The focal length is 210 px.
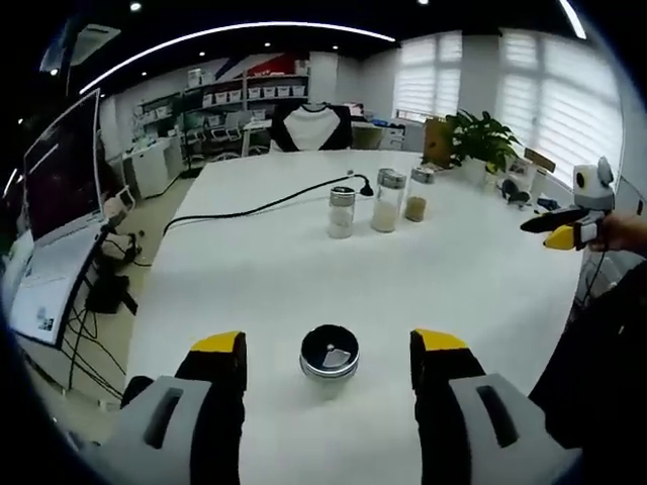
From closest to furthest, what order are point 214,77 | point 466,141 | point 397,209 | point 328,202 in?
point 397,209
point 328,202
point 466,141
point 214,77

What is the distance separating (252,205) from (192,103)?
342.7 centimetres

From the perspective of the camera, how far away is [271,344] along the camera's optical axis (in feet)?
0.729

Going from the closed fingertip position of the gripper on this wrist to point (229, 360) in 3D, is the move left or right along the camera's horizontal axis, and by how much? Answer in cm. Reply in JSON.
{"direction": "left", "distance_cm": 4.3}

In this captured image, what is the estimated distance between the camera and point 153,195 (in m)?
2.360

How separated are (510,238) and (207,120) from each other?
5.233 meters

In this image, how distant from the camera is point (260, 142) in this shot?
3270 mm

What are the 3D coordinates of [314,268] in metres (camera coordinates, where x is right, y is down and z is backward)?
(-0.025, 0.043, -0.334)

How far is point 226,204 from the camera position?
19.78 inches

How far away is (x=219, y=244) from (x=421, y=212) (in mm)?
440

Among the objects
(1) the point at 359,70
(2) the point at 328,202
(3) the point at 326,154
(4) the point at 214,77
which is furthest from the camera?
(1) the point at 359,70

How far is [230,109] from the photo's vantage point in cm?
363.5

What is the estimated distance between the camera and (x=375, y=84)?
373.2cm

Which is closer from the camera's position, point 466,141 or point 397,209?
point 397,209

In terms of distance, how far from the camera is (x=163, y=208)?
205.8 centimetres

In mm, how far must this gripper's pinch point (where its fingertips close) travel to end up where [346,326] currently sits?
139

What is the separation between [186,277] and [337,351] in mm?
289

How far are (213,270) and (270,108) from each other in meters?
4.768

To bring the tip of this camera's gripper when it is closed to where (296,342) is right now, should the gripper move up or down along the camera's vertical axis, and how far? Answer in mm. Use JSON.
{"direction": "down", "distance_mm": 69}

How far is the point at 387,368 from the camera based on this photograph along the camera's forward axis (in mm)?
202

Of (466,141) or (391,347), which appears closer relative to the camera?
(391,347)

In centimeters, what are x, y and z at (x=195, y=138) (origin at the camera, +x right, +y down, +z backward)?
(-272.6, -205.8, -331.0)

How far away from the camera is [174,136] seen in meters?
2.661

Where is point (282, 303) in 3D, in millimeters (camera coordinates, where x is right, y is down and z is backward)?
(-65, 85, -274)

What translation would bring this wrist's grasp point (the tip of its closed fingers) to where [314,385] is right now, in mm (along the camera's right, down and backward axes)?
(-14, 101, -61)

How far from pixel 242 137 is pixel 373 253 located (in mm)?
3949

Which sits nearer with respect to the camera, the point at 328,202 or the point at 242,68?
the point at 328,202
